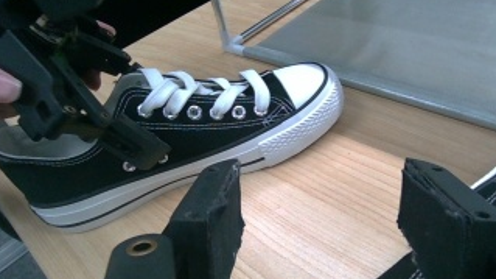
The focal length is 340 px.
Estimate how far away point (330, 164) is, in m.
0.263
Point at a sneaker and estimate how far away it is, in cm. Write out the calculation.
Position in the image: (249, 120)
Edge pixels: (16, 184), (331, 73)
Size in pixels = √((331 - 16)² + (184 - 73)²) = 334 px
True size ≈ 23.7 cm
Depth = focal length · true size / size in pixels = 340 · 23.7 / 334 = 24.1 cm
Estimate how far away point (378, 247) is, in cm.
21.0
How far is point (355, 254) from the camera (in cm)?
21.0
